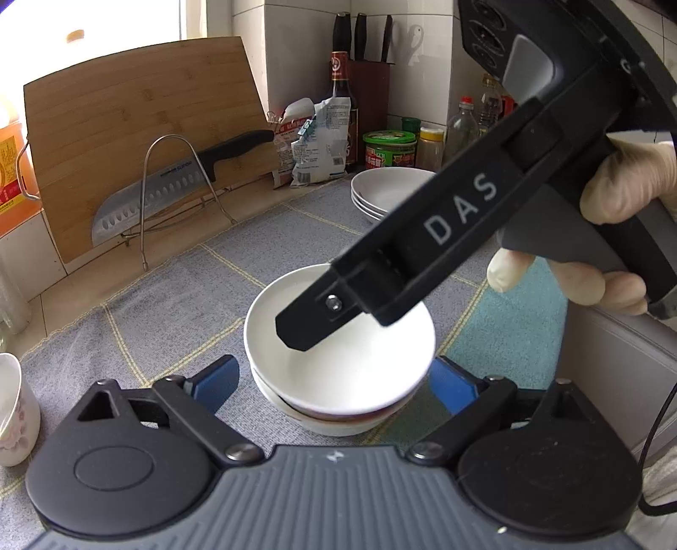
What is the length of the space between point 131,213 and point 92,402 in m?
0.321

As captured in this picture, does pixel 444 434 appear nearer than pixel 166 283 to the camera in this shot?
Yes

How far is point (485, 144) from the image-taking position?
0.209ft

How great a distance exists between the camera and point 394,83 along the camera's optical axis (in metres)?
0.572

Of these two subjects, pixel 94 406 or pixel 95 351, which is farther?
pixel 95 351

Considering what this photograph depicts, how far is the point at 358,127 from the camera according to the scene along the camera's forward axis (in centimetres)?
54.3

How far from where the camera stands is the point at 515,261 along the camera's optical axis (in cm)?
11.5

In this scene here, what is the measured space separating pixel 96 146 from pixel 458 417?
0.423m

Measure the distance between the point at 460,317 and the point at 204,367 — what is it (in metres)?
0.230

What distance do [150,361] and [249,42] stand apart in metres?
0.563

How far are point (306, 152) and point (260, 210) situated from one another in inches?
5.38

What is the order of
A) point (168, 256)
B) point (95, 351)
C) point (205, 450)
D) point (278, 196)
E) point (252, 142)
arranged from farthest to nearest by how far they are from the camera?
point (278, 196)
point (252, 142)
point (168, 256)
point (95, 351)
point (205, 450)

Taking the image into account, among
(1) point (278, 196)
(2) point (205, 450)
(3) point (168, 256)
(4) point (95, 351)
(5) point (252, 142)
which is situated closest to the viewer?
(2) point (205, 450)

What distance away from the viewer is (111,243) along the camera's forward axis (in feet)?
1.269

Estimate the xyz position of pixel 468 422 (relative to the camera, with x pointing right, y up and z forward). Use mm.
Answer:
(34, -35, 70)

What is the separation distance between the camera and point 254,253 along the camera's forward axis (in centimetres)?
36.4

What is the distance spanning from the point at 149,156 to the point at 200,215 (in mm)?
142

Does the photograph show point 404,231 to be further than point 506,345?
No

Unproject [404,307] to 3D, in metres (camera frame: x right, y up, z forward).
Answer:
(0.015, -0.005, 0.070)

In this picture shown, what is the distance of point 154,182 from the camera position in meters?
0.324

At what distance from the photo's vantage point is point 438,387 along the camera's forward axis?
5.02 inches

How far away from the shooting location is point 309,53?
50.6 centimetres

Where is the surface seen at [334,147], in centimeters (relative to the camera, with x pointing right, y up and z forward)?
(-0.1, 23.8, 51.6)
